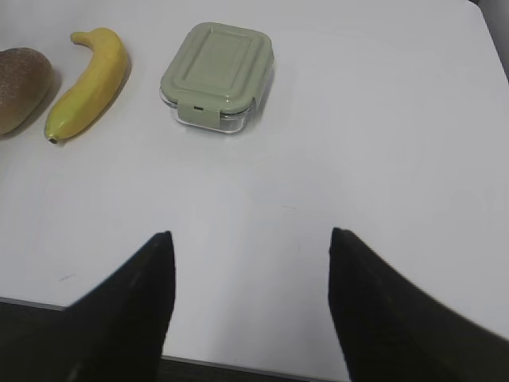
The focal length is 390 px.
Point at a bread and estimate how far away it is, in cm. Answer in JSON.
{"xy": [20, 83], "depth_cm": 41.4}
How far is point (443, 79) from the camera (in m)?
0.52
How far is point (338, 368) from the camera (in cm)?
31.6
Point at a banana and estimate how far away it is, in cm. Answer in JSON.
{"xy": [88, 80], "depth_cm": 44.1}
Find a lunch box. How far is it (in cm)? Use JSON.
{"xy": [215, 68], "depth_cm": 43.2}
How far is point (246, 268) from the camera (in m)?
0.36
